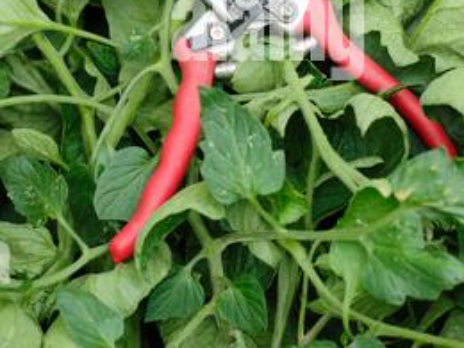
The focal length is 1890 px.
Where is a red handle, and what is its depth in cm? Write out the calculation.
Position in the image: (172, 147)
Opposite edges: (122, 261), (207, 52)
Span in the image = √((207 - 122)² + (261 - 52)²) = 226 px
Real span ≈ 11.1 cm
Depth = focal length · real span / span in the image = 1890 · 11.1 / 226 = 92.8 cm
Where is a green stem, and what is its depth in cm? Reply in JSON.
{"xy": [373, 322], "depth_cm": 88.2}
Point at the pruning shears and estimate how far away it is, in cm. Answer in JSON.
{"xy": [240, 18], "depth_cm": 97.0}
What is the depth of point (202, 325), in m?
0.93
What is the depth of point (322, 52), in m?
0.97
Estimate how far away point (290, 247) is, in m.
0.90
